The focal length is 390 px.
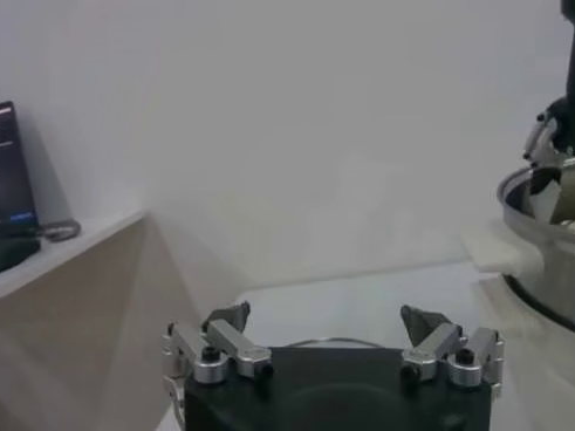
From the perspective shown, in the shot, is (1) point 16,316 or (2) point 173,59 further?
(1) point 16,316

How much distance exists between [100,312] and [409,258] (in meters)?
0.721

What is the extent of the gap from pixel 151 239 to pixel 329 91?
482 mm

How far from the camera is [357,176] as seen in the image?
0.701 meters

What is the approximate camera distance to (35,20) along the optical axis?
778mm

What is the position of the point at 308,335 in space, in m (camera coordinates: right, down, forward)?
(0.033, 0.183, 0.586)

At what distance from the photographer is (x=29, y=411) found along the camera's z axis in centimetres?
109.1

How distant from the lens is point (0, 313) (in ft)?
3.319

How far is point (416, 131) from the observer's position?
66.0 centimetres

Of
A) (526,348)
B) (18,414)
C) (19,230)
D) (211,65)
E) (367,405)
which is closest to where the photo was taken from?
(367,405)

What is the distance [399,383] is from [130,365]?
96.8cm

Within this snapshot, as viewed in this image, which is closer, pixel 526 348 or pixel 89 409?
pixel 526 348

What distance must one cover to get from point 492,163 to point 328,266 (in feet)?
1.154

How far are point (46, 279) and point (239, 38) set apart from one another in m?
0.720

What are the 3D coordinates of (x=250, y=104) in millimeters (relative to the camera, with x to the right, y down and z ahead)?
(-68, -204, 717)

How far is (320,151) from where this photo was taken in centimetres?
70.7

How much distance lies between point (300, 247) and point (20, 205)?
0.587 metres

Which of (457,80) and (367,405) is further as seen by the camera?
(457,80)

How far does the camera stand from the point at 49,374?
103.1 cm

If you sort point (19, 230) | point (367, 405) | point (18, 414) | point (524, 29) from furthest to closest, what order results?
point (18, 414)
point (19, 230)
point (524, 29)
point (367, 405)

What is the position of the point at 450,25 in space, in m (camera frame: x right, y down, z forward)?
(0.265, -0.309, 0.607)

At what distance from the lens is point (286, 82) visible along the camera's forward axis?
691 mm

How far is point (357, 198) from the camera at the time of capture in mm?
711
